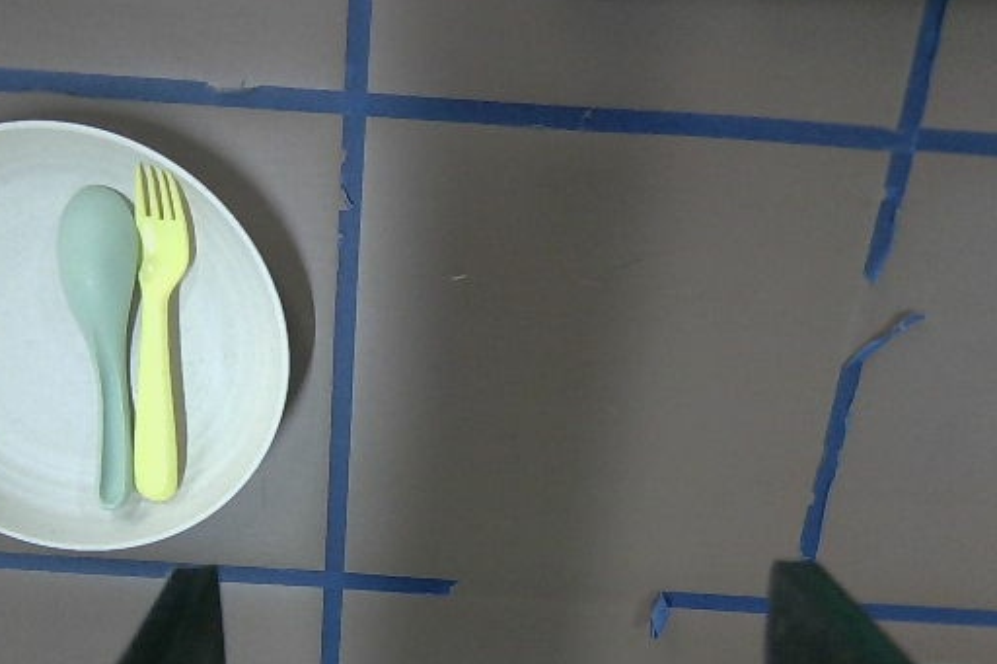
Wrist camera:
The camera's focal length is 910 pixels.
Which side border of the image, left or right, has more space between it and the fork at pixel (162,213)?
=> Right
Suppose two copies of the fork at pixel (162,213) slid sideways at the same speed in opposite directions. Which way, right or left, is the one that exits the photo last going?
=> Right
